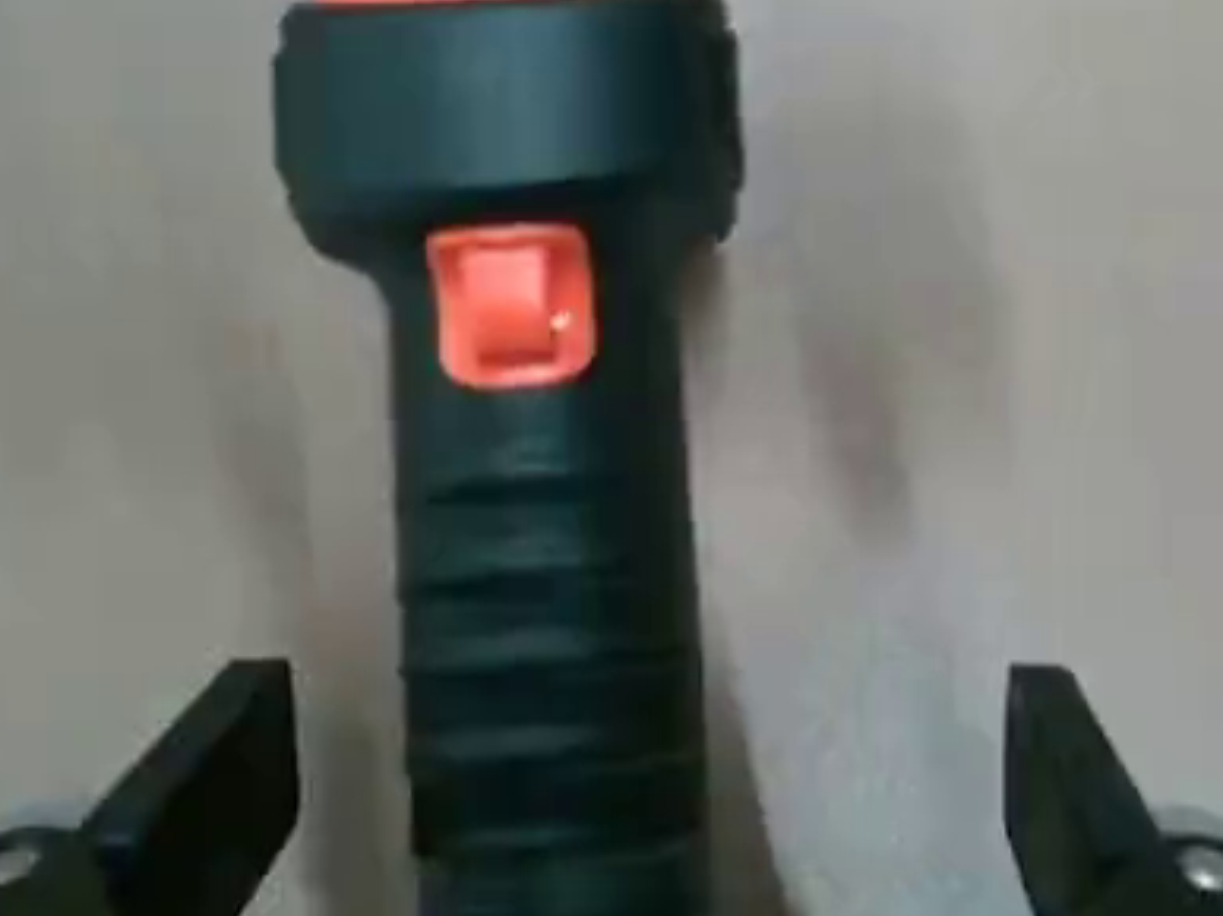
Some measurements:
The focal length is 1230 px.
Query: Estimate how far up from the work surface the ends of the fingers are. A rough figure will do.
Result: 0.03 m
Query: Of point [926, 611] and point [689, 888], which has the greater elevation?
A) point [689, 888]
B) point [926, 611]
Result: A
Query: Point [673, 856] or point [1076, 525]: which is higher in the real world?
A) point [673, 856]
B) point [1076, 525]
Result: A
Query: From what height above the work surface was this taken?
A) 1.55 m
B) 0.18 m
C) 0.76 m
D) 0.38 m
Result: B
